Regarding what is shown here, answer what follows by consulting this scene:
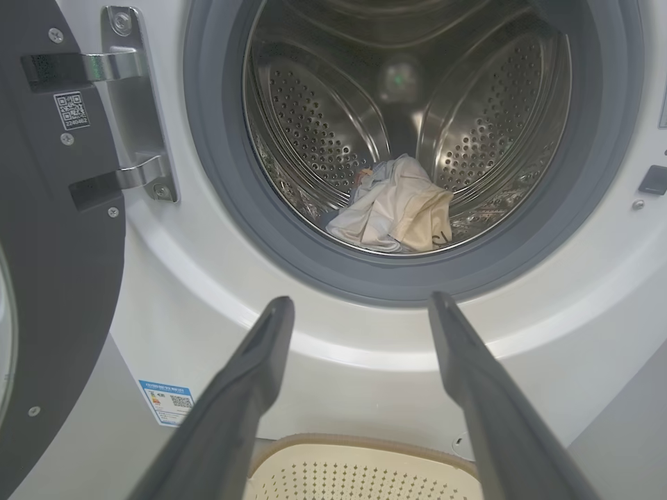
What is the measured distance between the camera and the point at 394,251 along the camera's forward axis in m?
0.383

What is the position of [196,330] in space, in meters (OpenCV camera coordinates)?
(-0.141, 0.084, 0.370)

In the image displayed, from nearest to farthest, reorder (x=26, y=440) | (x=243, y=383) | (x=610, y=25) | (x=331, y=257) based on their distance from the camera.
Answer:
1. (x=243, y=383)
2. (x=610, y=25)
3. (x=26, y=440)
4. (x=331, y=257)

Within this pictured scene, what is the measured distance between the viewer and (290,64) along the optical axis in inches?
18.75

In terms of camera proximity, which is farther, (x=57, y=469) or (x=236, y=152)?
(x=57, y=469)

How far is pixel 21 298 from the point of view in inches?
8.03

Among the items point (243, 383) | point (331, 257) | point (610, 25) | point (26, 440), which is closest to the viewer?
point (243, 383)

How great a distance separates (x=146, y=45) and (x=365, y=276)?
245 millimetres

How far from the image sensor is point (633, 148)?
207 millimetres

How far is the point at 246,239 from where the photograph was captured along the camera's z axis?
1.018ft

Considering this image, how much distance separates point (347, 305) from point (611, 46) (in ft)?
0.929

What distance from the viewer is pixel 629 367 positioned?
11.81 inches

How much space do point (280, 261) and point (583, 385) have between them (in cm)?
33.1

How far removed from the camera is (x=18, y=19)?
6.40 inches

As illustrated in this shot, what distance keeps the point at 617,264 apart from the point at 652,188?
69 mm

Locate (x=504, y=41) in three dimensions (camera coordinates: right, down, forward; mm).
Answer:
(209, -258, 389)

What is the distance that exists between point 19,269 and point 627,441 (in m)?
0.754

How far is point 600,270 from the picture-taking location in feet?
0.864

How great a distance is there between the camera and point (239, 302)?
0.350m

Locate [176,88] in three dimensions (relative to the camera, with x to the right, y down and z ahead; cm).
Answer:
(-10.7, -11.1, 24.0)

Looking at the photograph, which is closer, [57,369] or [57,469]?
[57,369]

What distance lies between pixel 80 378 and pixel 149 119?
7.64 inches
